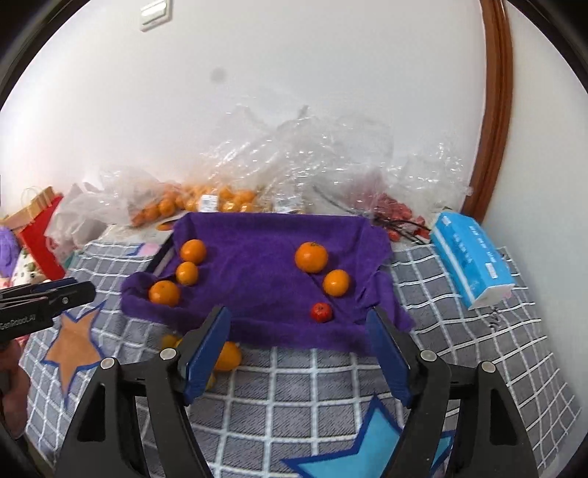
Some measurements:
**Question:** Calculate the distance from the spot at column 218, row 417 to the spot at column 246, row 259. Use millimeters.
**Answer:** about 224 millimeters

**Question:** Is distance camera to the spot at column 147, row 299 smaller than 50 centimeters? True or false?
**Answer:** true

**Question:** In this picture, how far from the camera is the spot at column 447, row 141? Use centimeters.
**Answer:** about 34.5 centimeters

